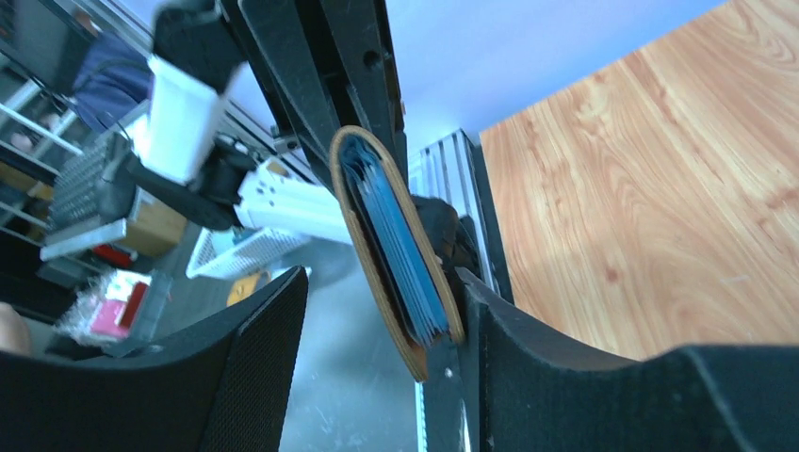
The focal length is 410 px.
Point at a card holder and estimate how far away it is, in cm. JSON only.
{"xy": [409, 286], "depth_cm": 11.2}
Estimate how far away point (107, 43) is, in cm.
61.4
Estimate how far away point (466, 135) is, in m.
0.76
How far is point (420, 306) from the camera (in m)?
0.11
